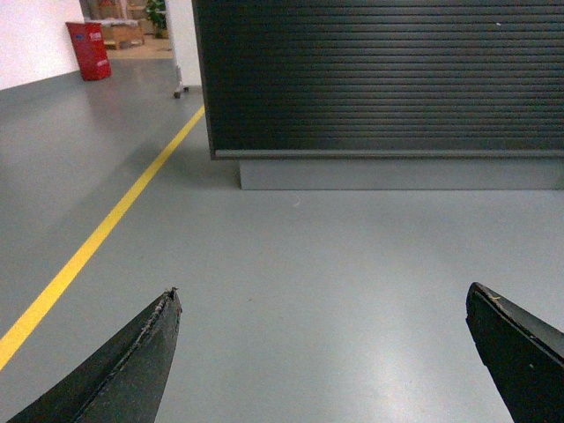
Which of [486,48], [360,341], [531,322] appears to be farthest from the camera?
[486,48]

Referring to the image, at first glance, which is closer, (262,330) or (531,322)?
(531,322)

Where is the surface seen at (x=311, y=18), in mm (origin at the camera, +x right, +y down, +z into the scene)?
(60, -600, 1051)

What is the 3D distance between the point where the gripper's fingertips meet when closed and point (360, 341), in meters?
0.74

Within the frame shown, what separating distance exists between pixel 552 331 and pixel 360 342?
0.76 metres

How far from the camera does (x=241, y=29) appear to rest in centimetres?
106.4

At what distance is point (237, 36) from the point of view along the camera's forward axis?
1074mm

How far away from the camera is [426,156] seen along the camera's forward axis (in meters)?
1.26

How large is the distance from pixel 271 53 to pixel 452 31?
559 millimetres

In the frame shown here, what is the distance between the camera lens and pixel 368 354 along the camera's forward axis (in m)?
0.75

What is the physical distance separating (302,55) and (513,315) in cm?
115.1

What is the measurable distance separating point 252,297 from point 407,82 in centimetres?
84.1

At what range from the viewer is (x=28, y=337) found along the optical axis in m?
0.80

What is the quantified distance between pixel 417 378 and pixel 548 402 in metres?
0.72

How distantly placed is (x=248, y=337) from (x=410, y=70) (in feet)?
3.11

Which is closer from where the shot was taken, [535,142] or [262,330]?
[262,330]

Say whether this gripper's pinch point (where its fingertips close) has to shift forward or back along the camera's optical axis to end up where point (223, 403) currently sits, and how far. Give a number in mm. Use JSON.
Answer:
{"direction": "forward", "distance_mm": 560}

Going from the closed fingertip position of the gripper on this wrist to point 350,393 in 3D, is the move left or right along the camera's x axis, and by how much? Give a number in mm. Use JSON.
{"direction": "right", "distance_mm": 106}

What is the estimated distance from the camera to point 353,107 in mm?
1181

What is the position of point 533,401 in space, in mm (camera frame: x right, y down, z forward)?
(53, 40, 76)

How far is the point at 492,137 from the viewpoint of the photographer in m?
1.24

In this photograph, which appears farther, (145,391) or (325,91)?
(325,91)

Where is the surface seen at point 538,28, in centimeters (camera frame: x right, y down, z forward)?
(75.4, -57.9, 106.5)

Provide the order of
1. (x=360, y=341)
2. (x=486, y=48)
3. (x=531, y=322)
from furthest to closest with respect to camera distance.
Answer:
(x=486, y=48) > (x=360, y=341) > (x=531, y=322)

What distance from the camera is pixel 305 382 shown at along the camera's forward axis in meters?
0.70

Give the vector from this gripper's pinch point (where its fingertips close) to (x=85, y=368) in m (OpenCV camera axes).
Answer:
(-0.051, 0.008, -0.030)

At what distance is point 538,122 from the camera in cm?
121.1
